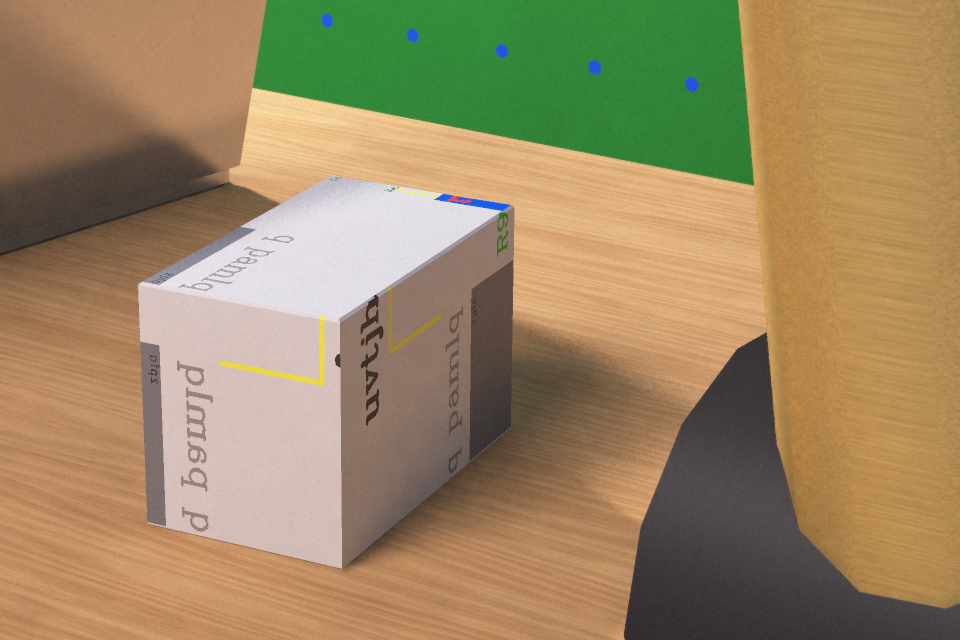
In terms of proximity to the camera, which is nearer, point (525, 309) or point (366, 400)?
point (366, 400)

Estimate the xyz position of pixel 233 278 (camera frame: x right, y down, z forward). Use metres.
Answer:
(-0.069, -0.012, 0.719)

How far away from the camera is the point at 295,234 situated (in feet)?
2.478

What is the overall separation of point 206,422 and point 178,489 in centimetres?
2.5

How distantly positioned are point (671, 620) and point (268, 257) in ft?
1.061

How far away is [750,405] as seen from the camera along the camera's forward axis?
43.9 cm

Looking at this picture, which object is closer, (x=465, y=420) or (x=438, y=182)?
(x=465, y=420)

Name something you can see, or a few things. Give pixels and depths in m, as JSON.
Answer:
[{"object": "box", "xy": [326, 367], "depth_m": 0.697}]

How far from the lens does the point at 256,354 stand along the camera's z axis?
2.316ft

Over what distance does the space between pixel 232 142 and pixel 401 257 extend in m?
0.306

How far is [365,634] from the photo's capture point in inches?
26.86

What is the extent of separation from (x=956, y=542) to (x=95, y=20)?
596 millimetres

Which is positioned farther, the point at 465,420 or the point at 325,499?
the point at 465,420

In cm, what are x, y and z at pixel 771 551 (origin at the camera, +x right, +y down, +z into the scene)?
(4.8, 3.8, 42.3)

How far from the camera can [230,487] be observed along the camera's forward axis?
2.378ft

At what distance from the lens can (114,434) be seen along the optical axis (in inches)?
31.66

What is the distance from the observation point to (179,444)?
28.66 inches

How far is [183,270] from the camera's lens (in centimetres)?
72.5
